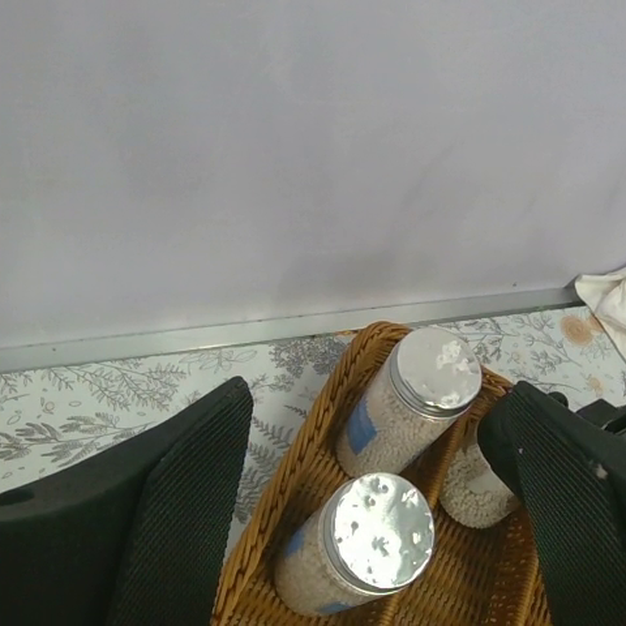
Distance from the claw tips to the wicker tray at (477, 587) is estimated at 34.8 cm.
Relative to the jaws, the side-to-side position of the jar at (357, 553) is 1.3 cm to the left.
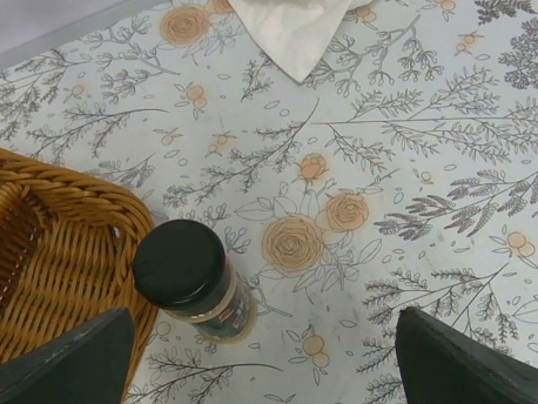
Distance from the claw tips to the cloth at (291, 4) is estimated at 29.8 cm.
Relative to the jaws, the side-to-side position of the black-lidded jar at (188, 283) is 3.1 cm to the left.
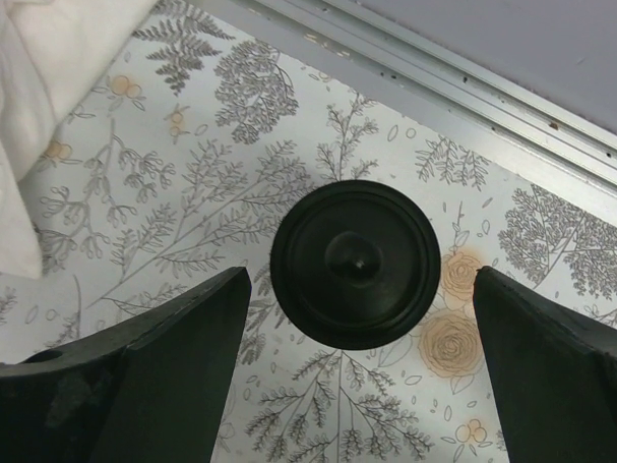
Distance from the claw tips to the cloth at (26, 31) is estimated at 27.2 cm.
